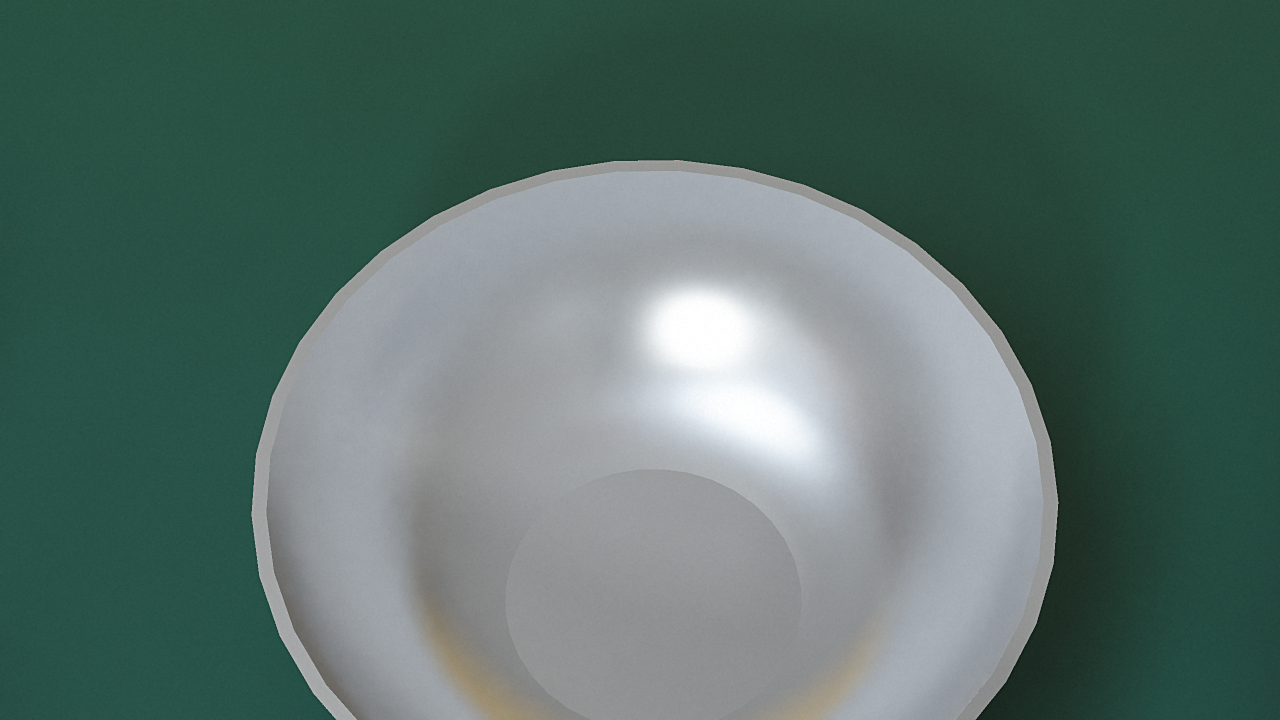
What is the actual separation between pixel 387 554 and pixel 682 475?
0.235ft

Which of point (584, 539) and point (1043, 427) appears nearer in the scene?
point (1043, 427)

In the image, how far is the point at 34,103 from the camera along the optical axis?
2.110ft

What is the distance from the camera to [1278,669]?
55.6 cm

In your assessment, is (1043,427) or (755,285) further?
(755,285)

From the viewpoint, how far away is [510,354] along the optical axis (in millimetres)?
577

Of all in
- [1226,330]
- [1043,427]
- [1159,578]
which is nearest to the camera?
[1043,427]

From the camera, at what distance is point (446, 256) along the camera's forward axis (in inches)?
22.04

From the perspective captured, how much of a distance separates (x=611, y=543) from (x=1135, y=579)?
118mm

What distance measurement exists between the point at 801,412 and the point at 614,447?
44 millimetres

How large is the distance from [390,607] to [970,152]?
0.637ft

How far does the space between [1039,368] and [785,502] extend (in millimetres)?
74

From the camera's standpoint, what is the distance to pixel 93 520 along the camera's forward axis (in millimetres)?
576

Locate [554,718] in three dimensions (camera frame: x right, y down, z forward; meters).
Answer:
(-0.018, 0.077, 0.544)

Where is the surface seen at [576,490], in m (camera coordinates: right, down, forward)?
(-0.014, 0.030, 0.576)

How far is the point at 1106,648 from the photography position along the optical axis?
55.9 cm

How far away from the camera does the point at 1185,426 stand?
590 mm

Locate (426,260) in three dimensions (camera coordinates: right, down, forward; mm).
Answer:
(-47, -22, 556)

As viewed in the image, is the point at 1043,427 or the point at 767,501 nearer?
the point at 1043,427

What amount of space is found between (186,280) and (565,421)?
10.4 centimetres

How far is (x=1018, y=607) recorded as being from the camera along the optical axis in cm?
50.9

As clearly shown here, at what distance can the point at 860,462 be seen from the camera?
1.869ft

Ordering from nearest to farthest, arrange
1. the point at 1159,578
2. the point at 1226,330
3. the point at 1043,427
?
1. the point at 1043,427
2. the point at 1159,578
3. the point at 1226,330
